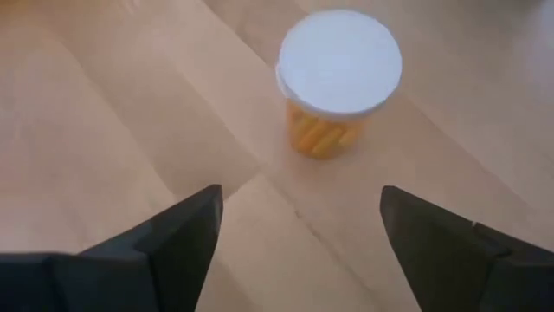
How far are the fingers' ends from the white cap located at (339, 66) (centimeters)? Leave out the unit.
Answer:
5.3
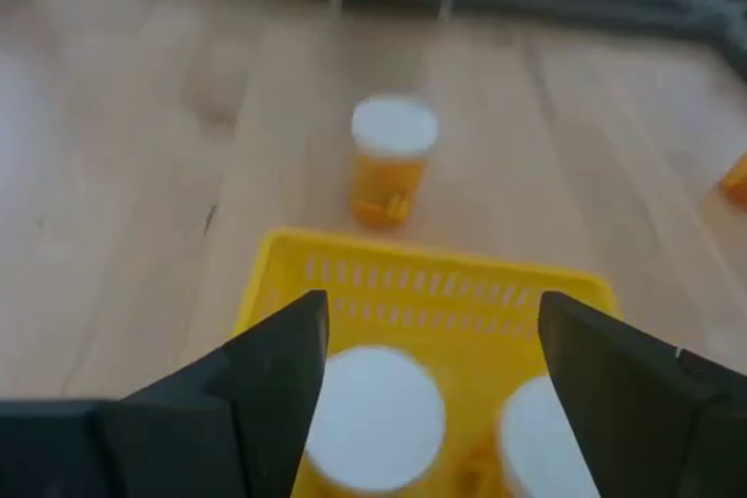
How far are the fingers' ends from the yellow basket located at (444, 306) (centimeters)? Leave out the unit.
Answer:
10.8
